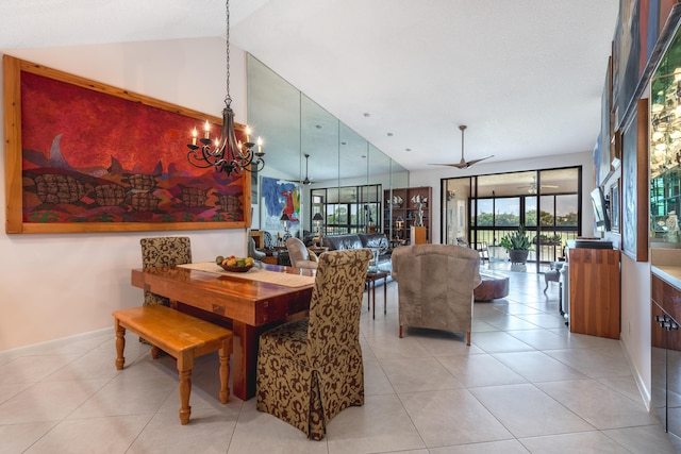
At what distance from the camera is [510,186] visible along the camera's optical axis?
855cm

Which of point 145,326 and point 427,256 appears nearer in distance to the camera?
point 145,326

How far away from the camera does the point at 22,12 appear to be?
85.4 inches

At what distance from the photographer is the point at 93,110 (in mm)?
2943

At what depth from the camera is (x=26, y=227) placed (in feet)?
8.46

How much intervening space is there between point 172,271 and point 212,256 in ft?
4.70

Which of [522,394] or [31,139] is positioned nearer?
[522,394]

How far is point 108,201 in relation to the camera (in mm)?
3047

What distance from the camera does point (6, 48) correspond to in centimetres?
247

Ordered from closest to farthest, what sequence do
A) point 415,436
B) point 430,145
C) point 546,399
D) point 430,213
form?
point 415,436 → point 546,399 → point 430,145 → point 430,213

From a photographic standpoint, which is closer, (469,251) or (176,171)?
(469,251)

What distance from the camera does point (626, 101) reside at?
227 centimetres

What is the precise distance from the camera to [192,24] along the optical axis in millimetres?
3420

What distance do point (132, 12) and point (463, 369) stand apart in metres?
4.22

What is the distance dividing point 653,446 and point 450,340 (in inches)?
61.8

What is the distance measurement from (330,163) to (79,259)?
4674 mm

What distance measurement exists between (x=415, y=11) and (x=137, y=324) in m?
3.76

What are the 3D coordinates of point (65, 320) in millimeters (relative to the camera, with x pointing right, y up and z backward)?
(-2610, -889, -2859)

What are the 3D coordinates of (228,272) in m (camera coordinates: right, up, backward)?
(-0.96, -0.39, -2.59)

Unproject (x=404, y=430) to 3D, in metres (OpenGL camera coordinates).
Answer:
(0.36, -1.15, -1.70)

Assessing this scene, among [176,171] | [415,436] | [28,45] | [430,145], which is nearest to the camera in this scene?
[415,436]

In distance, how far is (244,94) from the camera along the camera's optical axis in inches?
171

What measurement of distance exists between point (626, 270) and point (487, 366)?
1571 mm
